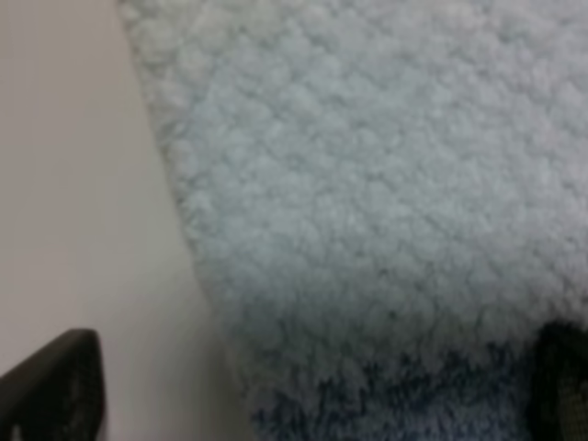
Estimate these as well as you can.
Estimate depth: point [546, 80]. Give it in cm. Number only. -> 9.6
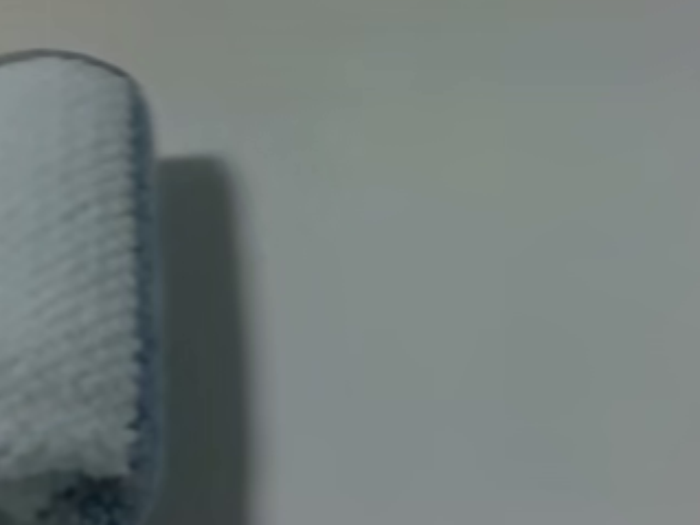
Estimate depth: point [227, 326]. Give it in cm. Number only. -> 46.9
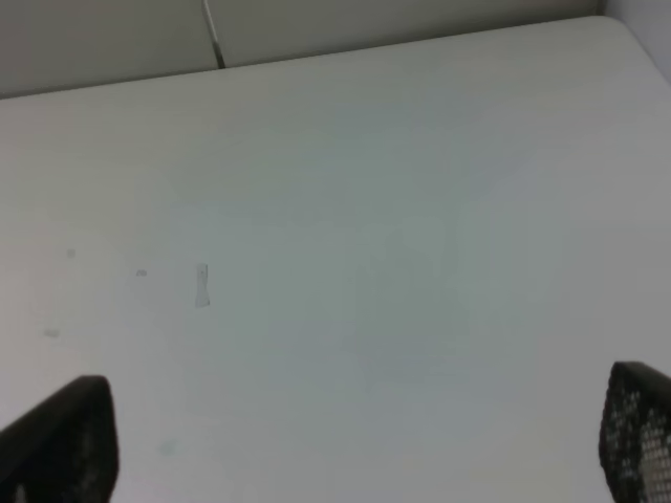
Estimate depth: point [618, 467]. Give it in cm. Number only. -> 10.6
